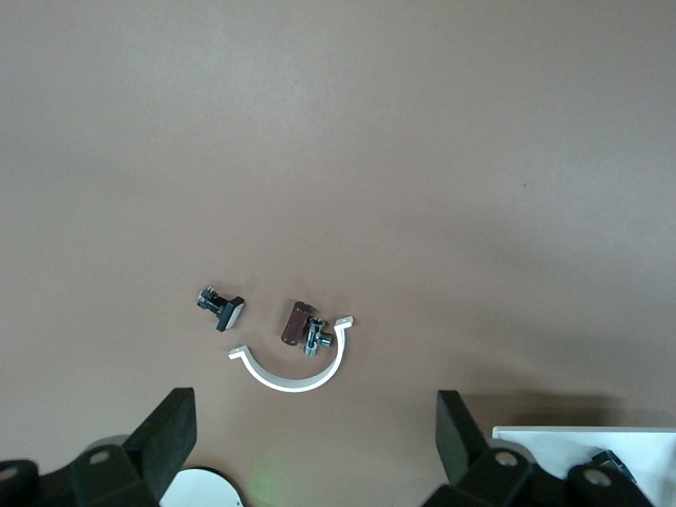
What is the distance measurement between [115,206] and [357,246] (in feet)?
1.201

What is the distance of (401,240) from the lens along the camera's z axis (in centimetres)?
58.8

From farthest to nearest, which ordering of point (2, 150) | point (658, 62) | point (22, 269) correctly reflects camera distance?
1. point (22, 269)
2. point (2, 150)
3. point (658, 62)

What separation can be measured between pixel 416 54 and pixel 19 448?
0.931m

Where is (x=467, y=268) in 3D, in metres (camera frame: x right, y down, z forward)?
(0.182, 0.016, 0.591)

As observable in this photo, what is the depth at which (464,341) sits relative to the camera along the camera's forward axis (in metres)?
0.619

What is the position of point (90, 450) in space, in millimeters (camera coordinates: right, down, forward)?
(-65, 50, 105)

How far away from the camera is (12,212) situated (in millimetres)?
622

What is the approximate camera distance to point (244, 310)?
634 mm

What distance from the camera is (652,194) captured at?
0.547 metres

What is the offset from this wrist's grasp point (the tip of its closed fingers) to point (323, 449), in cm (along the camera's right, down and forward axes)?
(-1.9, 26.0, 52.1)

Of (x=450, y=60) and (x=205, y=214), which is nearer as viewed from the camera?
(x=450, y=60)

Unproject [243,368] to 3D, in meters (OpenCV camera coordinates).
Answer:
(-0.158, 0.177, 0.659)

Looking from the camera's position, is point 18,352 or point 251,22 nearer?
point 251,22

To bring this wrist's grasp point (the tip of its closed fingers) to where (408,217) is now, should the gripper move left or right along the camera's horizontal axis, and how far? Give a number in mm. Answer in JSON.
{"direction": "right", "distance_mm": 105}

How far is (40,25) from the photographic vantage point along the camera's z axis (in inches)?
21.73

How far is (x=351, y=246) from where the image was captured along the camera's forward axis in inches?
23.46

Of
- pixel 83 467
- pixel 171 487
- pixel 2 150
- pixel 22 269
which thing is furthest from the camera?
pixel 171 487

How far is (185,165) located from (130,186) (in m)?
0.092

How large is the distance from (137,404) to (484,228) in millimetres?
630

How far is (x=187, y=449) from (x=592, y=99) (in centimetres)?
60.0

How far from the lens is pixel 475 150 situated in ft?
1.803

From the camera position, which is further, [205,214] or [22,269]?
[22,269]

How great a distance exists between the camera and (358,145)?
560 millimetres

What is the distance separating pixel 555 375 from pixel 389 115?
460 mm

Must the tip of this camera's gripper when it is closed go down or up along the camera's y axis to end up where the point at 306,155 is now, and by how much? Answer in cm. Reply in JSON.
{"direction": "up", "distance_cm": 20.4}

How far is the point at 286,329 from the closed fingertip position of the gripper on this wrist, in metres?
0.456
